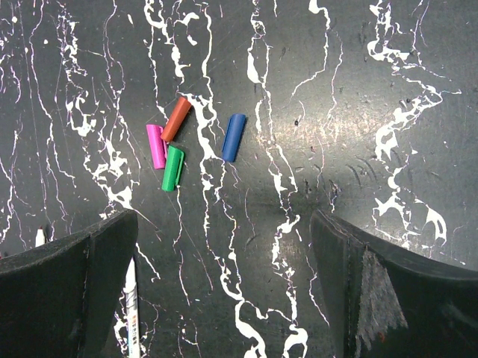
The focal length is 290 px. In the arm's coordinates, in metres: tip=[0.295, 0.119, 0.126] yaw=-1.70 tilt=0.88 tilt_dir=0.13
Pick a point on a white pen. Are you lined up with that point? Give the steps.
White pen: pixel (135, 333)
Where the gripper would land if lowered vertically: (264, 196)
Gap right in the picture ~ -0.130 m
Gap up in the picture ~ -0.141 m
Picture right, in the arm's axes = (cos(yaw), sin(yaw)) = (cos(-1.70), sin(-1.70)) = (-0.129, -0.992)
Picture up, in the arm's axes = (-sin(yaw), cos(yaw)) = (0.992, -0.129)
Move = gap right * picture right + gap up * picture up = -0.130 * (-0.129, -0.992) + (-0.141) * (0.992, -0.129) = (-0.123, 0.147) m
Goal = tip + move = (0.295, 0.119) + (-0.123, 0.147) = (0.172, 0.266) m
Distance to move = sqrt((-0.123)**2 + 0.147**2) = 0.192 m
Lined up (within 0.02 m)? 0.192 >= 0.02, so no
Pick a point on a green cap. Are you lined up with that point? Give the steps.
Green cap: pixel (175, 158)
Where the gripper would land if lowered vertically: (264, 196)
Gap right in the picture ~ -0.080 m
Gap up in the picture ~ 0.034 m
Picture right, in the arm's axes = (cos(yaw), sin(yaw)) = (cos(-1.70), sin(-1.70)) = (-0.129, -0.992)
Picture up, in the arm's axes = (-sin(yaw), cos(yaw)) = (0.992, -0.129)
Move = gap right * picture right + gap up * picture up = -0.080 * (-0.129, -0.992) + 0.034 * (0.992, -0.129) = (0.044, 0.075) m
Goal = tip + move = (0.295, 0.119) + (0.044, 0.075) = (0.339, 0.194) m
Distance to move = sqrt(0.044**2 + 0.075**2) = 0.087 m
Lined up (within 0.02 m)? 0.087 >= 0.02, so no
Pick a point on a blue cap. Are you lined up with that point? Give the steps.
Blue cap: pixel (236, 124)
Where the gripper would land if lowered vertically: (264, 196)
Gap right in the picture ~ -0.022 m
Gap up in the picture ~ 0.062 m
Picture right, in the arm's axes = (cos(yaw), sin(yaw)) = (cos(-1.70), sin(-1.70)) = (-0.129, -0.992)
Picture up, in the arm's axes = (-sin(yaw), cos(yaw)) = (0.992, -0.129)
Move = gap right * picture right + gap up * picture up = -0.022 * (-0.129, -0.992) + 0.062 * (0.992, -0.129) = (0.064, 0.014) m
Goal = tip + move = (0.295, 0.119) + (0.064, 0.014) = (0.359, 0.133) m
Distance to move = sqrt(0.064**2 + 0.014**2) = 0.066 m
Lined up (within 0.02 m)? 0.066 >= 0.02, so no
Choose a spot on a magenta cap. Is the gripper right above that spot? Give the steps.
Magenta cap: pixel (158, 145)
Where the gripper would land if lowered vertically: (264, 196)
Gap right in the picture ~ -0.097 m
Gap up in the picture ~ 0.046 m
Picture right, in the arm's axes = (cos(yaw), sin(yaw)) = (cos(-1.70), sin(-1.70)) = (-0.129, -0.992)
Picture up, in the arm's axes = (-sin(yaw), cos(yaw)) = (0.992, -0.129)
Move = gap right * picture right + gap up * picture up = -0.097 * (-0.129, -0.992) + 0.046 * (0.992, -0.129) = (0.058, 0.090) m
Goal = tip + move = (0.295, 0.119) + (0.058, 0.090) = (0.353, 0.209) m
Distance to move = sqrt(0.058**2 + 0.090**2) = 0.107 m
Lined up (within 0.02 m)? 0.107 >= 0.02, so no
